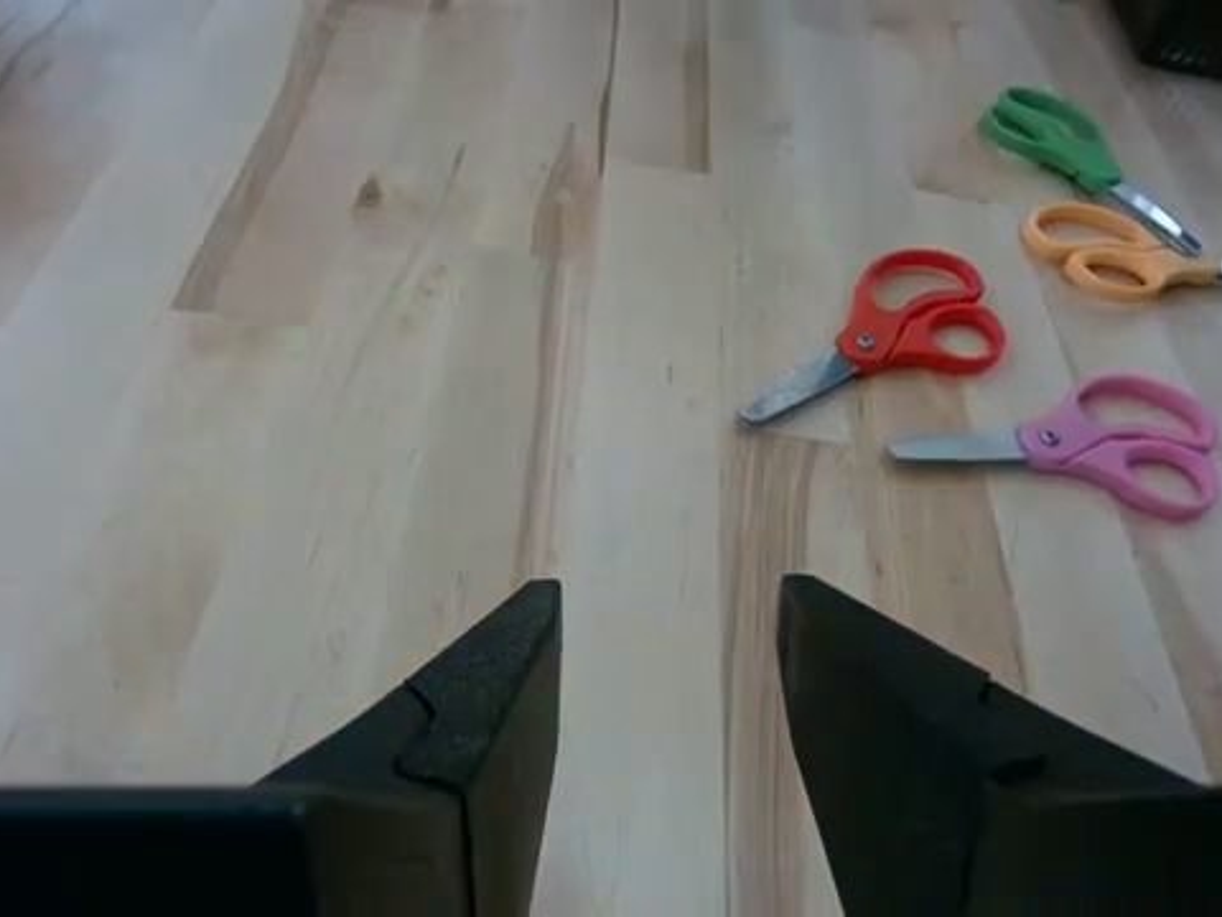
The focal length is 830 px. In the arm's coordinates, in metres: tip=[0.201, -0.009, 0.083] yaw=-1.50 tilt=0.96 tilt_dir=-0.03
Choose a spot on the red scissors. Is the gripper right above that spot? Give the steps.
Red scissors: pixel (887, 334)
Where the gripper would land: (589, 790)
Offset right in the image ≈ 0.101 m
Offset up in the image ≈ 0.149 m
Image right, in the arm's axes = (cos(yaw), sin(yaw)) = (cos(-1.50), sin(-1.50)) = (0.071, -0.997)
Image up, in the arm's axes = (-sin(yaw), cos(yaw)) = (0.997, 0.071)
Move = offset right * image right + offset up * image up = 0.101 * (0.071, -0.997) + 0.149 * (0.997, 0.071) = (0.156, -0.090) m
Goal = tip + move = (0.201, -0.009) + (0.156, -0.090) = (0.357, -0.099) m
Distance to move = sqrt(0.156^2 + (-0.090)^2) = 0.180 m
Lined up (within 0.02 m)? 0.180 >= 0.02, so no
